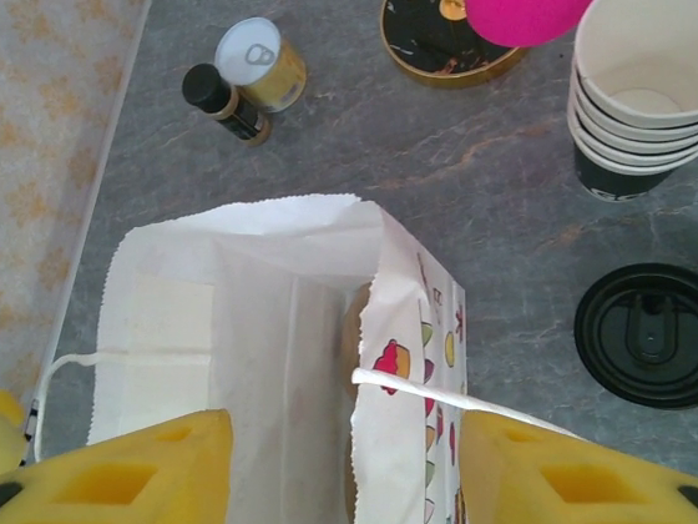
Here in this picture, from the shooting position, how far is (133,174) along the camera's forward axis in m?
0.59

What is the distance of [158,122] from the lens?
0.59 metres

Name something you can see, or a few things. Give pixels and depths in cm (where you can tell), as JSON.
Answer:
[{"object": "string handles", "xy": [440, 394]}, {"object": "black lid", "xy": [654, 333], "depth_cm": 31.7}]

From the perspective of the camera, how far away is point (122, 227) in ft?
1.90

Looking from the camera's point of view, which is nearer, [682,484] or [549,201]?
[682,484]

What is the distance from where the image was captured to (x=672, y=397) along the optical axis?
30.6cm

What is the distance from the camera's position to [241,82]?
1.565 feet

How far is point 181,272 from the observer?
0.774 feet

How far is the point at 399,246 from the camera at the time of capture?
19.1 centimetres

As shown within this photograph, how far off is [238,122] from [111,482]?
0.45m

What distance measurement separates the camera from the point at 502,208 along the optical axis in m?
0.43

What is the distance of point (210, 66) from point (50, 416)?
0.44 m

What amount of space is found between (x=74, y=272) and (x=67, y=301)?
3.6 cm

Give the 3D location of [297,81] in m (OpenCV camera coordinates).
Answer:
(-0.055, -0.190, 0.509)

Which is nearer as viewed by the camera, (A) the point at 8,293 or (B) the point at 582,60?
(B) the point at 582,60

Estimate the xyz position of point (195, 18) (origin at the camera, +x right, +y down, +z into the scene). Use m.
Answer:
(-0.195, -0.308, 0.604)

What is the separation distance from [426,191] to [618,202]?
159 mm

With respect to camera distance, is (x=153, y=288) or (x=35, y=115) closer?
(x=153, y=288)
